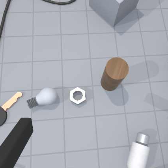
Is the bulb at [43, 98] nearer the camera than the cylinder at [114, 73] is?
no
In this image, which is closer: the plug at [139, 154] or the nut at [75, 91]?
plug
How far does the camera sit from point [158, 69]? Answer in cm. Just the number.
24
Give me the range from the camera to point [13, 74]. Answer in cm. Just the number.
24
